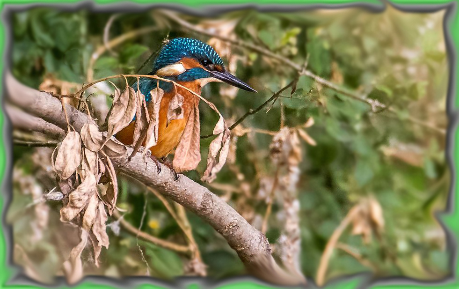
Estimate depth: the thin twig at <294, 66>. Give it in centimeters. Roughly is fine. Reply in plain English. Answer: The depth is 62 centimeters.
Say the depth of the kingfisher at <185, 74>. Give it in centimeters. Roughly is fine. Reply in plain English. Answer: Depth: 59 centimeters.
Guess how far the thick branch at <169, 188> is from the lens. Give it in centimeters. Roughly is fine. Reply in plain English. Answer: I'd estimate 56 centimeters.
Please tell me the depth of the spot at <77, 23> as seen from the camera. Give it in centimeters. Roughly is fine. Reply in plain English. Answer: It's 58 centimeters away.
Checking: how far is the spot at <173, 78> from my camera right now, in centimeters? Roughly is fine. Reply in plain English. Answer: Close to 59 centimeters.
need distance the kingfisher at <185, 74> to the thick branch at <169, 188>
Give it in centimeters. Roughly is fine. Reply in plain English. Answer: Looks like 10 centimeters.
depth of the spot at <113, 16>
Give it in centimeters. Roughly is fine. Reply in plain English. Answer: Roughly 57 centimeters.
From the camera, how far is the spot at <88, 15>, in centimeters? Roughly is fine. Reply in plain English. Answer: Maybe 57 centimeters.
